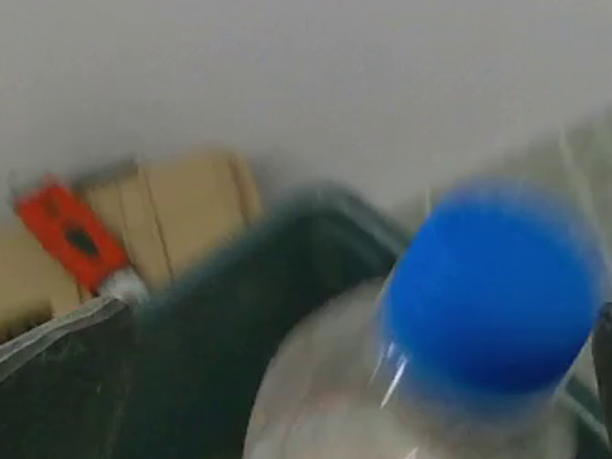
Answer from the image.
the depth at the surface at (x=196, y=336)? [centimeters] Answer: Depth: 34.9 cm.
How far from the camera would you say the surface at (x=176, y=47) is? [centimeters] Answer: It's 58.2 cm away.
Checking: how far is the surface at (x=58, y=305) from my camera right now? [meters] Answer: The depth is 0.505 m.
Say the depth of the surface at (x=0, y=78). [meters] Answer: Its depth is about 0.559 m.
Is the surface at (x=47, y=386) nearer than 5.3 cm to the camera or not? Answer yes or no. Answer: no
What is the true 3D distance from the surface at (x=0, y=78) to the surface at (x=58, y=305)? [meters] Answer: About 0.166 m apart.
